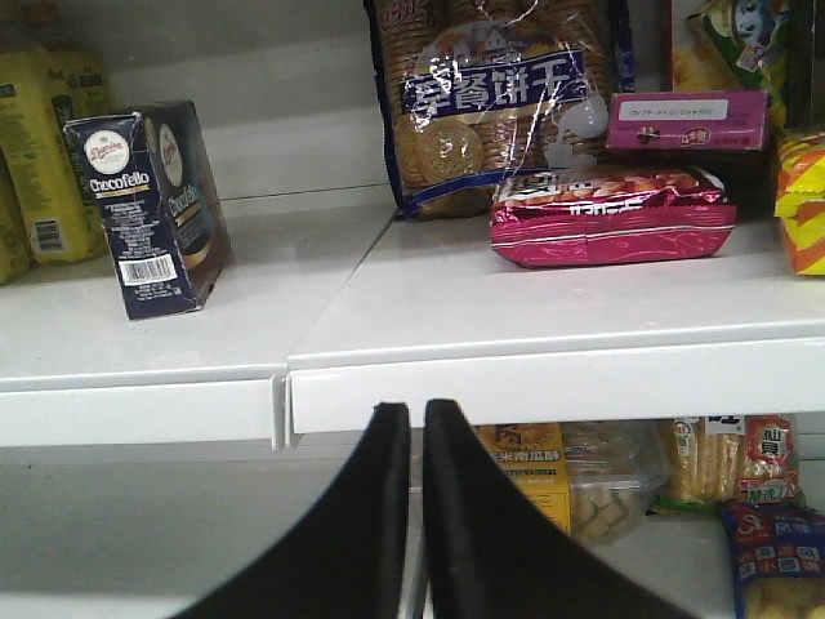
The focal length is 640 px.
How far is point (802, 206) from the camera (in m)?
0.269
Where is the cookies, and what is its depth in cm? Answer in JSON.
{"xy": [150, 204], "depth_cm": 36.8}
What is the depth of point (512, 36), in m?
0.480
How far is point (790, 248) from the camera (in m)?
0.285
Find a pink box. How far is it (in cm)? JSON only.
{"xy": [683, 121], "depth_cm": 38.0}
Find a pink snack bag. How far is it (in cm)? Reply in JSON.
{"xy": [606, 213], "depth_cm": 33.6}
